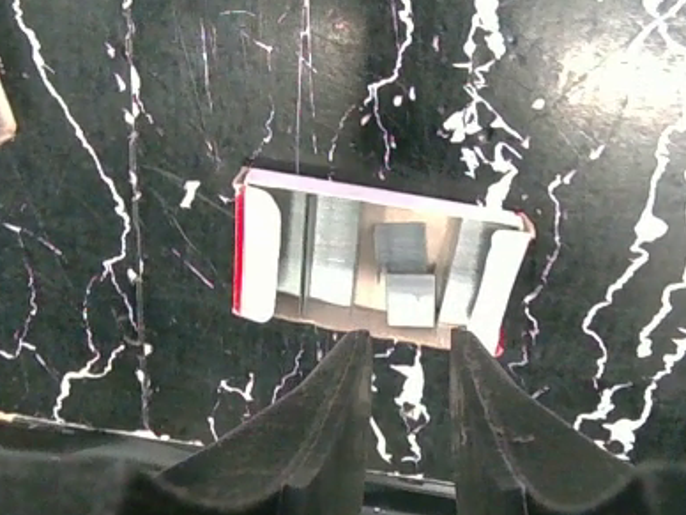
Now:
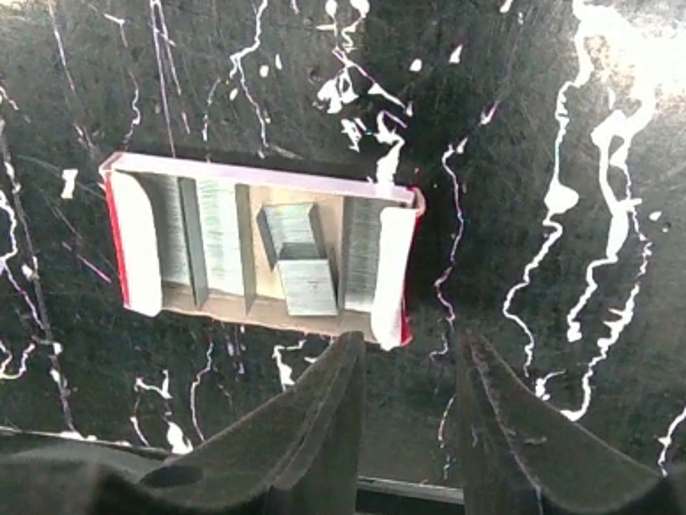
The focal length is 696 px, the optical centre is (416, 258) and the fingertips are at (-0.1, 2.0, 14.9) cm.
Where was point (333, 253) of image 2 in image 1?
[437, 269]
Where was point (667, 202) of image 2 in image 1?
out of view
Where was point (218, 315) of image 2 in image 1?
[321, 323]
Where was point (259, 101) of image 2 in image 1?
[387, 128]
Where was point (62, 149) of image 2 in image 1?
[189, 162]
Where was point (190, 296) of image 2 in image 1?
[296, 304]
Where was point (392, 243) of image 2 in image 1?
[499, 262]
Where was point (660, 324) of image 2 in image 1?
out of view
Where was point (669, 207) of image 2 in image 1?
out of view
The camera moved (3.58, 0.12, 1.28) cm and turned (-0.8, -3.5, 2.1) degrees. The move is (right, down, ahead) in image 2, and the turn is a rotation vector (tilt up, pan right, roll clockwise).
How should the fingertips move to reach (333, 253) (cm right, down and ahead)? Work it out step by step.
In image 1: (437, 269)
Lens distortion: small
Corrected for the turn = (437, 269) rotated by (0.8, 3.5, -2.1) degrees = (480, 258)
Shift in x = 480 − 333 = 147 px
Pixels from centre = 480 − 416 = 64 px
Depth = (focal length × move right − pixels from centre × move ahead) / shift = (696 × 3.58 − 64 × 1.28) / 147 = (2491.68 − 81.92) / 147 = 2409.76 / 147 = 16.4 cm
Right of the camera = (x − centre x) × depth / focal length = (333 − 416) × 16.4 / 696 = -2.0 cm
Down from the camera = (y − centre y) × depth / focal length = (253 − 258) × 16.4 / 696 = -0.1 cm
From the fingertips = (right, down, depth) − fingertips = (-2.0, -0.1, 16.4) − (-0.1, 2.0, 14.9) = (-1.9, -2.1, 1.5) cm
Is that point where the fingertips would close? no
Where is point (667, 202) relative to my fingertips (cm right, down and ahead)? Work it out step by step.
In image 1: out of view, so can't triangulate
Depth by eye ≈ 15.3 cm
Right of the camera = (x − centre x) × depth / focal length = (667 − 416) × 15.3 / 696 = 5.5 cm
Down from the camera = (y − centre y) × depth / focal length = (202 − 258) × 15.3 / 696 = -1.2 cm
From the fingertips = (right, down, depth) − fingertips = (5.5, -1.2, 15.3) − (-0.1, 2.0, 14.9) = (5.6, -3.2, 0.4) cm
Is that point where the fingertips would close? no
